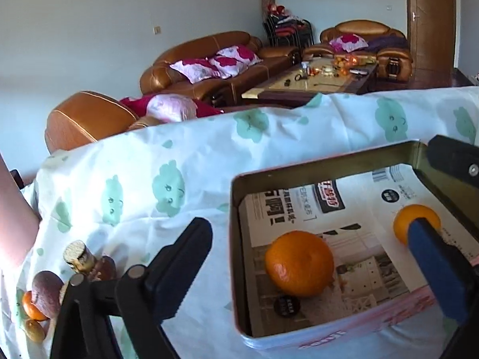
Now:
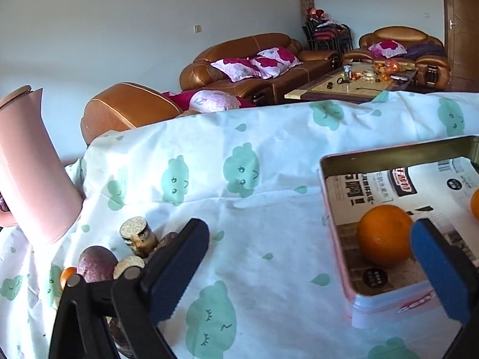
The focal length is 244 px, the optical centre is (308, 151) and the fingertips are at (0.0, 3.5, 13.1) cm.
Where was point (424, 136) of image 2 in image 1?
[357, 143]
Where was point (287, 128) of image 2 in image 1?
[211, 143]
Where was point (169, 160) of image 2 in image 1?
[106, 180]
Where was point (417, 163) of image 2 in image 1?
[347, 175]
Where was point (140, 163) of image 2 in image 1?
[81, 184]
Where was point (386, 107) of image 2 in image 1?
[315, 113]
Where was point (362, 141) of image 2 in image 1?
[287, 153]
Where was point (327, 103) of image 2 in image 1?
[255, 111]
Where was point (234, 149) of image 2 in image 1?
[161, 167]
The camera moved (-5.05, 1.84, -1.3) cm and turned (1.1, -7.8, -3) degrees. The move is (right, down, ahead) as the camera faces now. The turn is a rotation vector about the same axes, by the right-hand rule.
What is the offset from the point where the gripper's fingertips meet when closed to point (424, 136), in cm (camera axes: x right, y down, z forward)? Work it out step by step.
Match in image 1: (357, 143)
Lens distortion: too large to triangulate
Estimated depth ≈ 28.7 cm
Right of the camera ≈ 14.8 cm
Down from the camera ≈ -1.9 cm
From the fingertips = (right, down, depth) - fingertips = (14.8, -1.9, 28.7) - (0.0, 3.5, 13.1) = (14.8, -5.4, 15.6) cm
If I closed now, would that point be between the fingertips? no
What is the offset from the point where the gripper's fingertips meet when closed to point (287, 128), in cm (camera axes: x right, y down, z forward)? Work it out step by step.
Match in image 1: (211, 143)
Lens distortion: too large to triangulate
Estimated depth ≈ 29.2 cm
Right of the camera = (x - centre x) · depth / focal length = (287 - 308) · 29.2 / 244 = -2.5 cm
Down from the camera = (y - centre y) · depth / focal length = (128 - 151) · 29.2 / 244 = -2.8 cm
From the fingertips = (right, down, depth) - fingertips = (-2.5, -2.8, 29.2) - (0.0, 3.5, 13.1) = (-2.5, -6.3, 16.1) cm
If I closed now, would that point be between the fingertips? no
